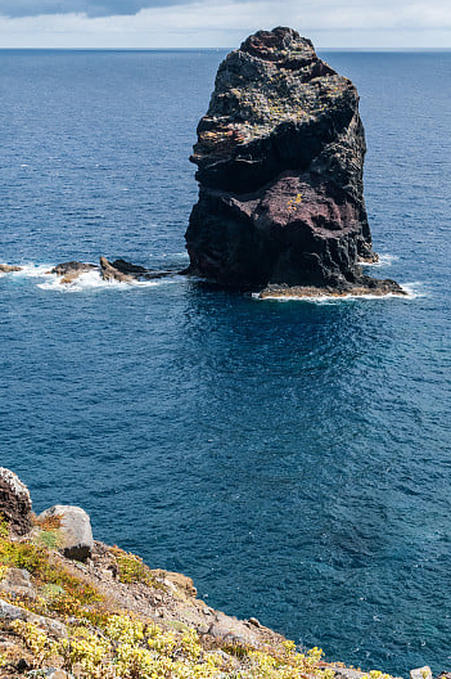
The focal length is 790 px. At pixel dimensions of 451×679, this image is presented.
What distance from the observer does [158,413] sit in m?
75.8

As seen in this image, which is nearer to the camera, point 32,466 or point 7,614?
point 7,614

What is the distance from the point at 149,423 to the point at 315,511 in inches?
792

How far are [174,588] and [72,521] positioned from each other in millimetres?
7295

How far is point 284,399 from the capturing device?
78.3 m

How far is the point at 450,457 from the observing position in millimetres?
67191

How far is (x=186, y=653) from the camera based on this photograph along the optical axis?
25.4 meters

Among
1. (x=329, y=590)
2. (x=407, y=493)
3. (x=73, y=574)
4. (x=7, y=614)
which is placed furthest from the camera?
(x=407, y=493)

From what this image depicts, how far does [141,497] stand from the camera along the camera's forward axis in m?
62.1

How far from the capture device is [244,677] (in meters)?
24.1

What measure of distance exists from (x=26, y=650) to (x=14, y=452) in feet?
154

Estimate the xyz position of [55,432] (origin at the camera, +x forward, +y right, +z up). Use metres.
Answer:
(71.15, -15.35, -8.53)

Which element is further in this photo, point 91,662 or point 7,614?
point 7,614

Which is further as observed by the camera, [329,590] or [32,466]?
[32,466]

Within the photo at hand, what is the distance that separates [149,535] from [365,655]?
18.4 meters

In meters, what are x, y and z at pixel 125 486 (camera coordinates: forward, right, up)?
(63.44, -8.13, -12.02)

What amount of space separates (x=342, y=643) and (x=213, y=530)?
14217 mm

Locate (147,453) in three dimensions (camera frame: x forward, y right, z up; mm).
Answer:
(68516, -6855, -10038)

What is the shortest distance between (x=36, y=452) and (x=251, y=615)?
26591 mm

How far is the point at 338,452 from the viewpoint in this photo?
6847cm

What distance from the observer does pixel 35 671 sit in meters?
20.2

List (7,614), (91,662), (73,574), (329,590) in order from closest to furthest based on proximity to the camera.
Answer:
1. (91,662)
2. (7,614)
3. (73,574)
4. (329,590)

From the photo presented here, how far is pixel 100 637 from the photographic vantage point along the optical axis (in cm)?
2583
